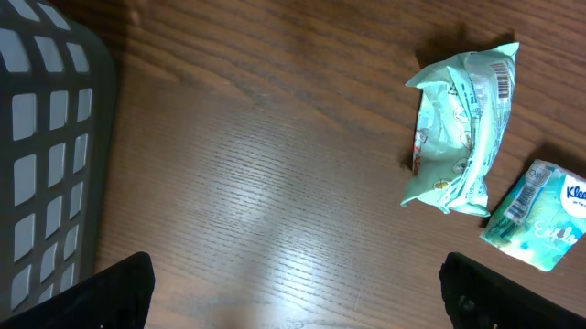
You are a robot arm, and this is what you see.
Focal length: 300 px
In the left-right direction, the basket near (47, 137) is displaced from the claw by 14 cm to the left.
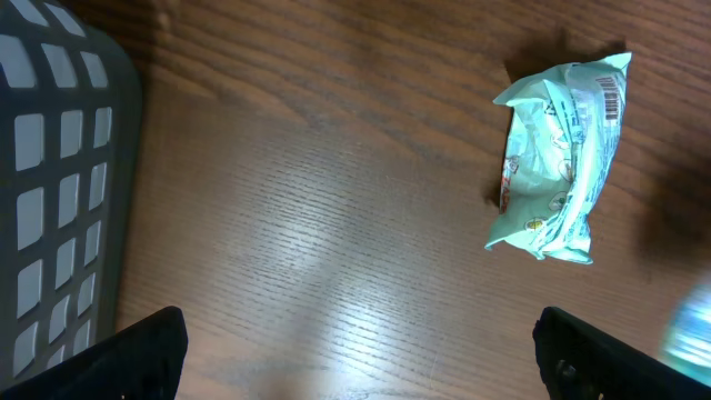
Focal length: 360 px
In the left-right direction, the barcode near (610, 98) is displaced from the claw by 13 cm to the right.
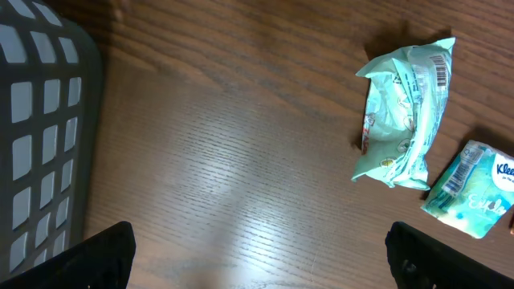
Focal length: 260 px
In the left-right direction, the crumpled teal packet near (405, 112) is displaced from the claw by 11 cm to the right.
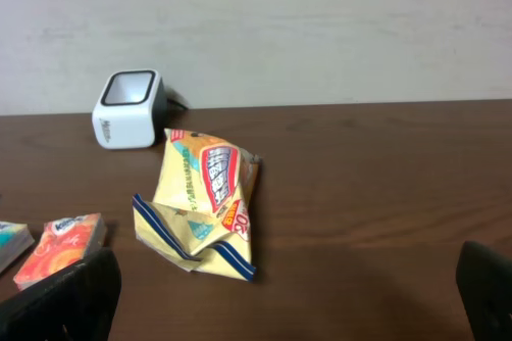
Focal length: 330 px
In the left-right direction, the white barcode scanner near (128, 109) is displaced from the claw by 22 cm to the left.
